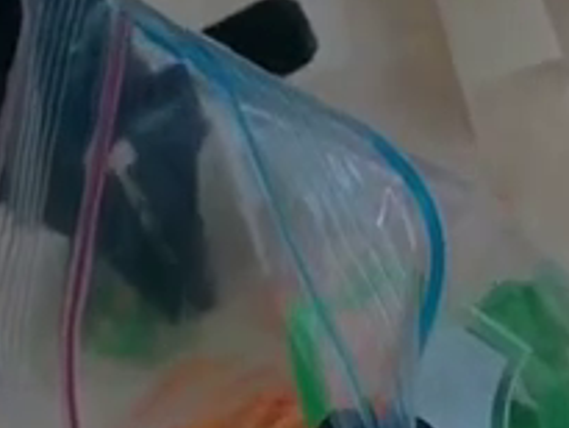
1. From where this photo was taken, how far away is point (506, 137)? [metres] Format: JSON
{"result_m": 0.372}
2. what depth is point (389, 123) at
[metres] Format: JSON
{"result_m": 0.397}
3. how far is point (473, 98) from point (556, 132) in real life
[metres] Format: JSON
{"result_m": 0.040}
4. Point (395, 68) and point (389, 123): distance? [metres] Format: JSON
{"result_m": 0.030}
